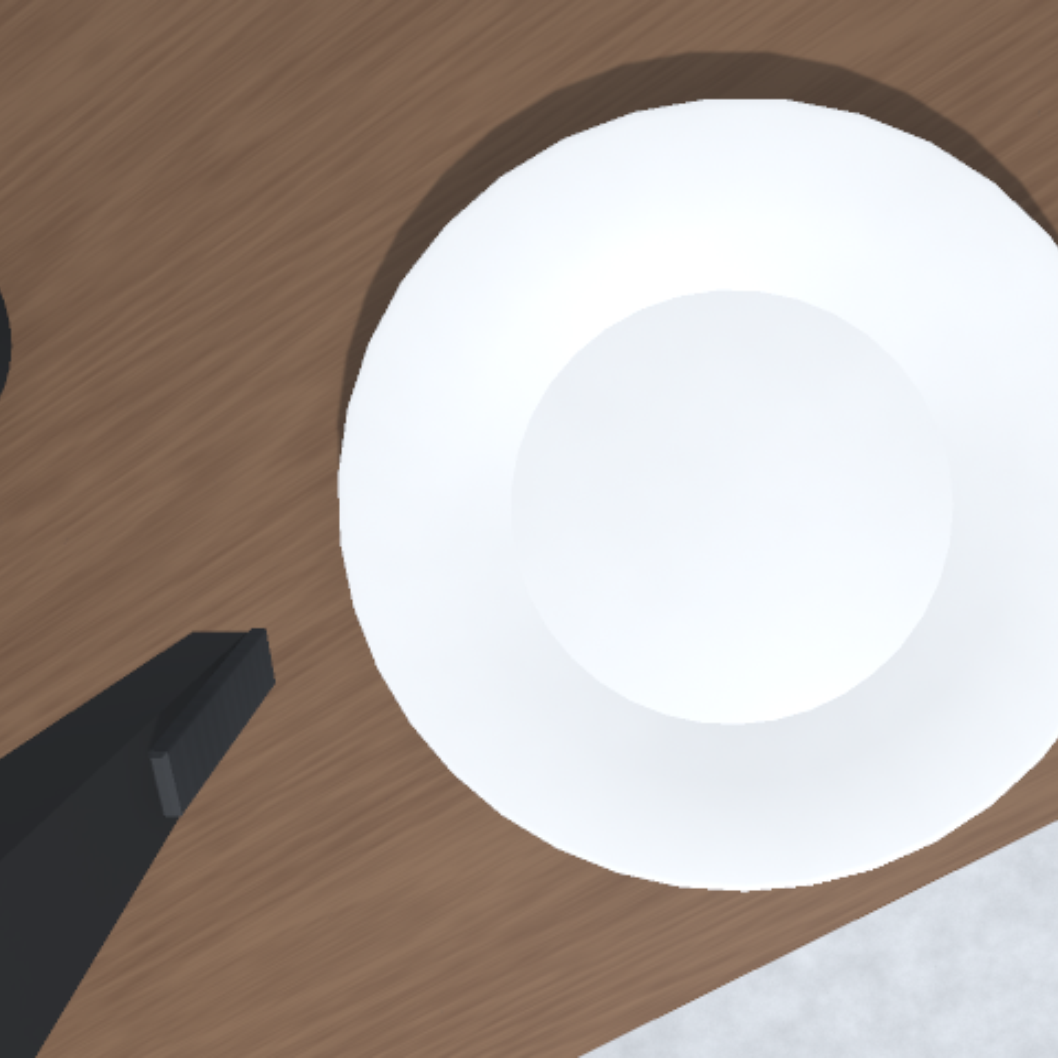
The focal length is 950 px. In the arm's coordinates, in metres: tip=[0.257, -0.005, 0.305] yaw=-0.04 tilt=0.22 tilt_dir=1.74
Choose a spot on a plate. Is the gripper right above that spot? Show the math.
Plate: pixel (739, 494)
Spot straight below the gripper: (699, 456)
Error right in the picture ≈ 0.015 m
Error up in the picture ≈ -0.013 m
Picture right, in the arm's axes = (cos(yaw), sin(yaw)) = (cos(-0.04), sin(-0.04)) = (0.999, -0.040)
Picture up, in the arm's axes = (-sin(yaw), cos(yaw)) = (0.040, 0.999)
Move = error right × picture right + error up × picture up = 0.015 × (0.999, -0.040) + (-0.013) × (0.040, 0.999) = (0.014, -0.014) m
New position = tip + move = (0.257, -0.005) + (0.014, -0.014) = (0.271, -0.019) m
Length of the move = √(0.014² + (-0.014)²) = 0.01980 m
Lined up (within 0.02 m)? 0.01980 < 0.02, so yes
